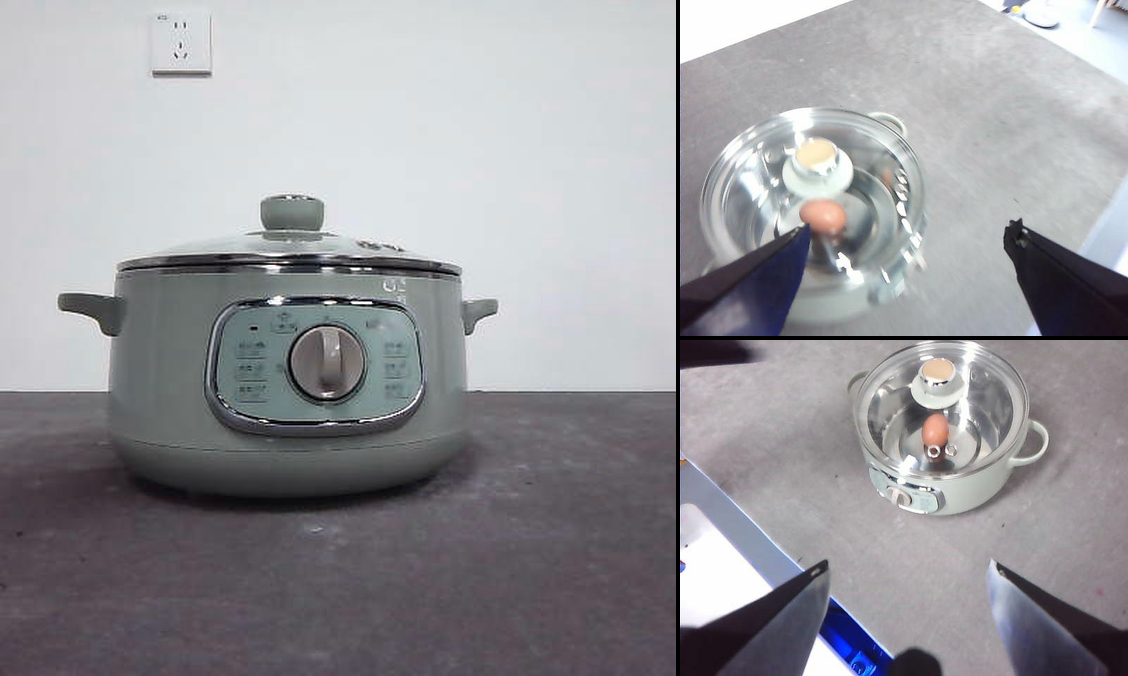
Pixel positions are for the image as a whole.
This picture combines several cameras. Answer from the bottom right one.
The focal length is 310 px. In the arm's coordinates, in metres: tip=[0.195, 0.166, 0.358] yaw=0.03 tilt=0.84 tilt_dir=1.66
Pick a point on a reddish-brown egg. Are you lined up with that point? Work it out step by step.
Reddish-brown egg: pixel (935, 430)
Spot straight below the gripper: (923, 637)
Gap right in the image ≈ 0.023 m
Gap up in the image ≈ 0.264 m
Image right, in the arm's axes = (cos(yaw), sin(yaw)) = (cos(0.03), sin(0.03)) = (1.000, 0.030)
Image up, in the arm's axes = (-sin(yaw), cos(yaw)) = (-0.030, 1.000)
Move = gap right × image right + gap up × image up = 0.023 × (1.000, 0.030) + 0.264 × (-0.030, 1.000) = (0.015, 0.265) m
Goal = tip + move = (0.195, 0.166) + (0.015, 0.265) = (0.210, 0.431) m
Distance to move = √(0.015² + 0.265²) = 0.265 m
Lined up (within 0.02 m)? 0.265 ≥ 0.02, so no
